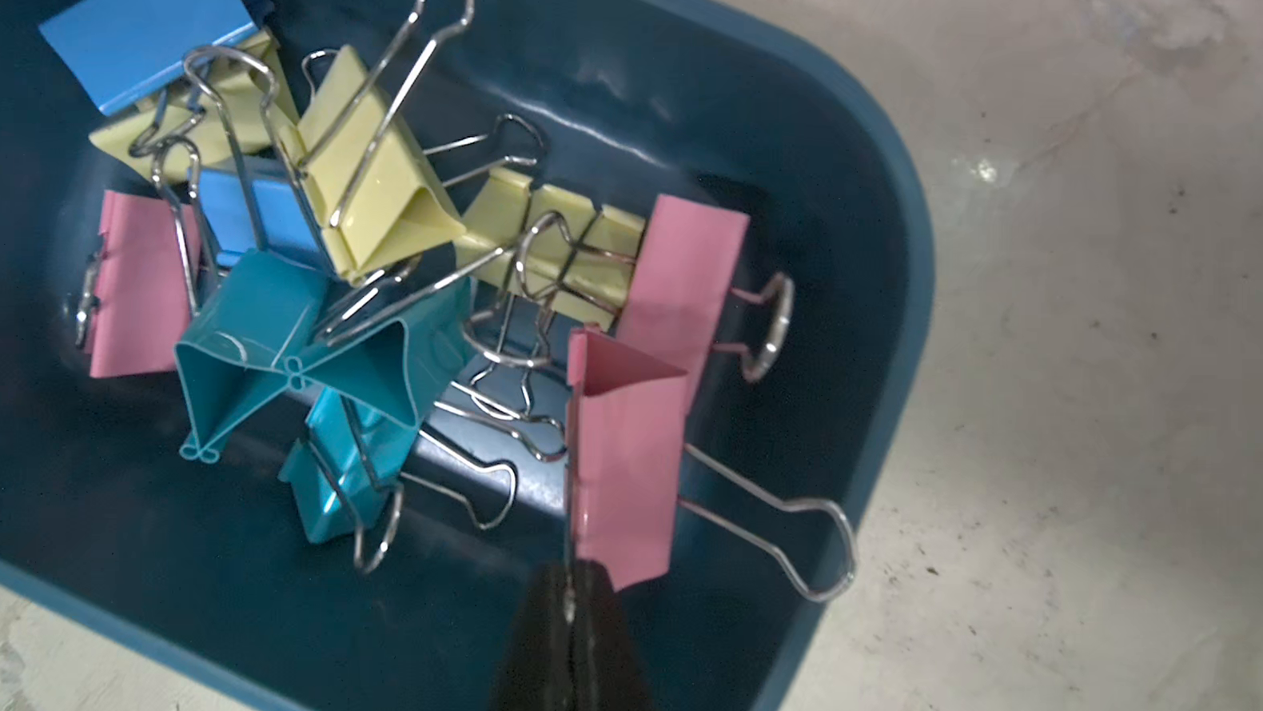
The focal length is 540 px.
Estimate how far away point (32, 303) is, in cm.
16.9
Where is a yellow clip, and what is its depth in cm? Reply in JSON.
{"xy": [398, 221], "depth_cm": 13.7}
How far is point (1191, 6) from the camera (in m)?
0.166
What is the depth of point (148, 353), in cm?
16.5
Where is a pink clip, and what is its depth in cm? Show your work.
Location: (142, 293)
Endpoints: (133, 374), (153, 198)
Span in pixels = sqrt((153 - 133)^2 + (374 - 198)^2) = 177 px
True span: about 5.0 cm
Depth = focal length * true span / span in pixels = 540 * 5.0 / 177 = 15.3 cm
